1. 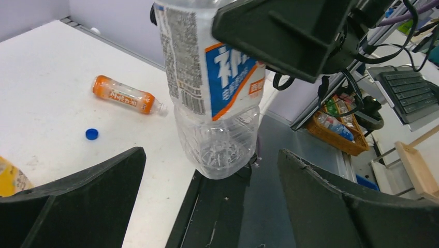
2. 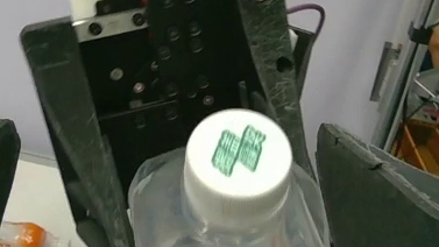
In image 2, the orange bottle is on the left.
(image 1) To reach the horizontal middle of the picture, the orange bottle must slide right.
